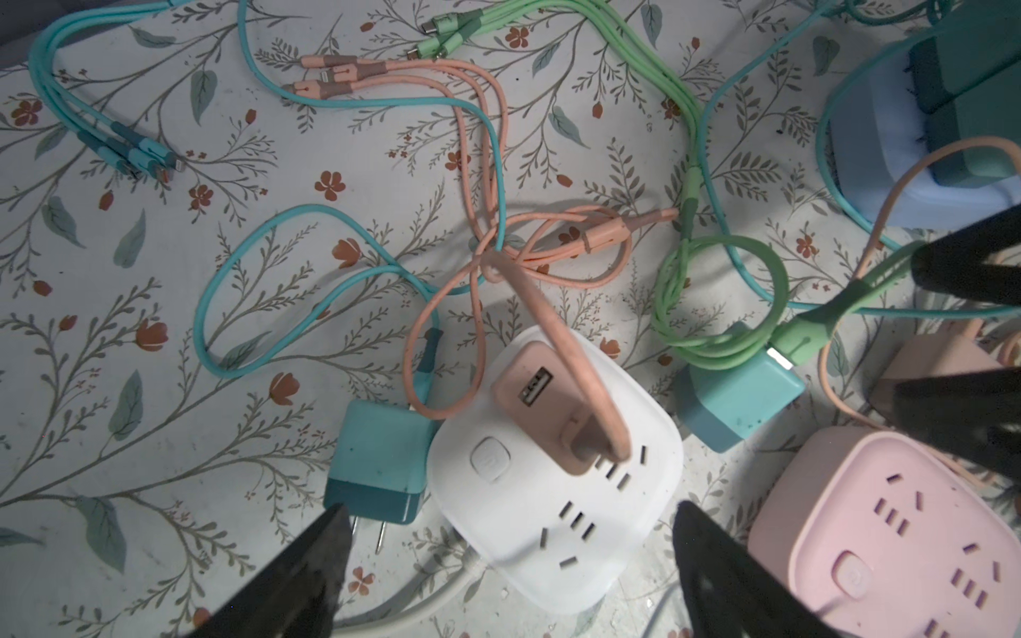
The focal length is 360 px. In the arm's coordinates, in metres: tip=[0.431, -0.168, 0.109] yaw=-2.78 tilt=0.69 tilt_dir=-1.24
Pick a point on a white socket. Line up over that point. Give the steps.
White socket: at (513, 541)
Going straight down, the gripper lands at: (503, 478)
Offset right in the image ≈ 0.005 m
Offset up in the image ≈ -0.023 m
Image right, in the arm's axes = (cos(yaw), sin(yaw)) = (cos(-2.78), sin(-2.78)) = (-0.935, -0.354)
Image up, in the arm's axes = (-sin(yaw), cos(yaw)) = (0.354, -0.935)
Move = offset right × image right + offset up × image up = 0.005 × (-0.935, -0.354) + (-0.023) × (0.354, -0.935) = (-0.013, 0.020) m
Goal = tip + move = (0.431, -0.168) + (-0.013, 0.020) = (0.418, -0.148) m
Length of the move = √((-0.013)² + 0.020²) = 0.024 m
Already lined up (within 0.02 m)? 0.024 ≥ 0.02, so no
